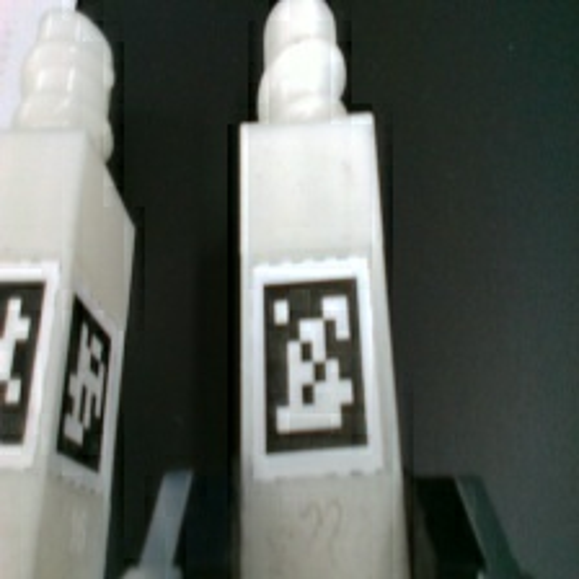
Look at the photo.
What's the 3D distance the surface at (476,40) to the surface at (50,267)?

Around 12.9 cm

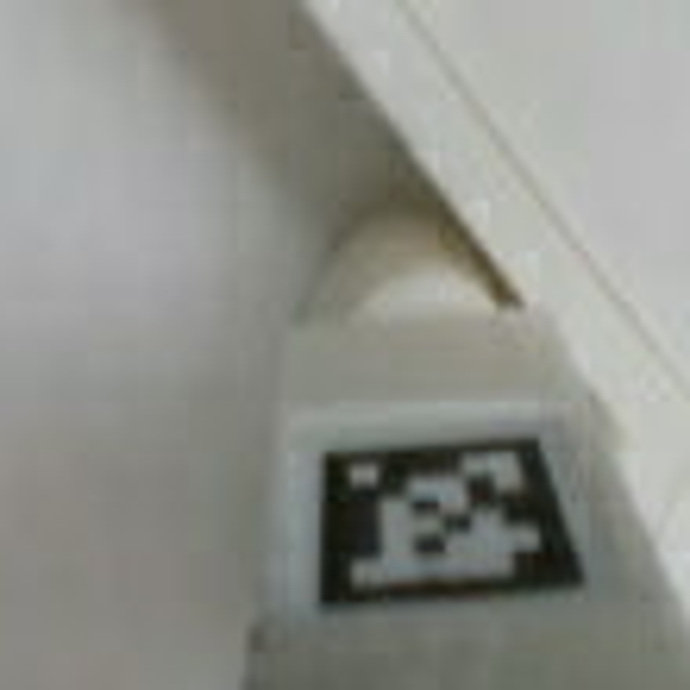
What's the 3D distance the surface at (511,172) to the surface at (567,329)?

Around 1.3 cm

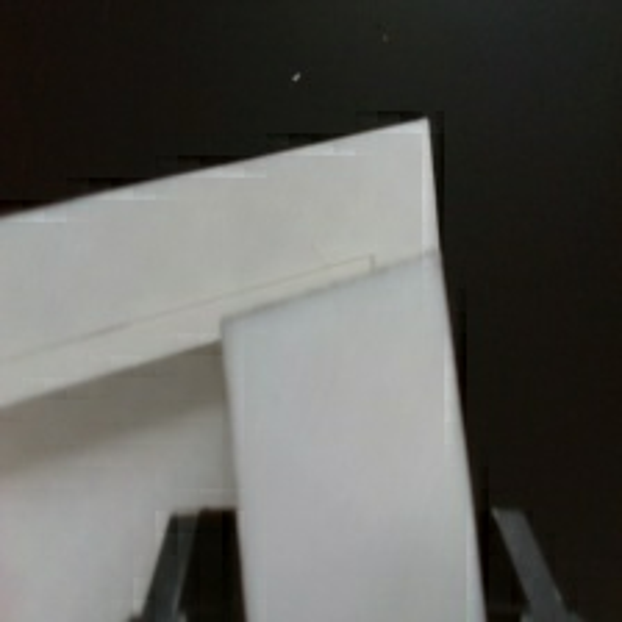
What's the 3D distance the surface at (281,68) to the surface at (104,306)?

Around 7.1 cm

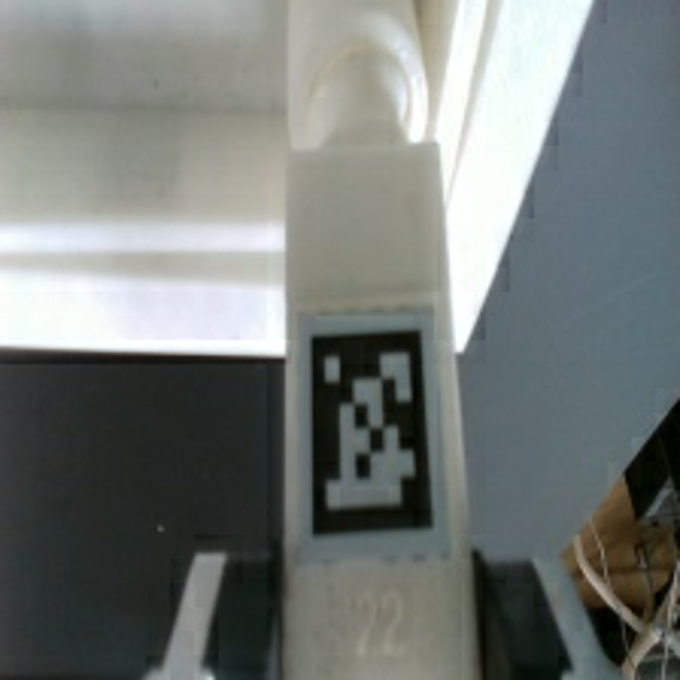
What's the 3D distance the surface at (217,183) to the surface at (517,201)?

Around 8.3 cm

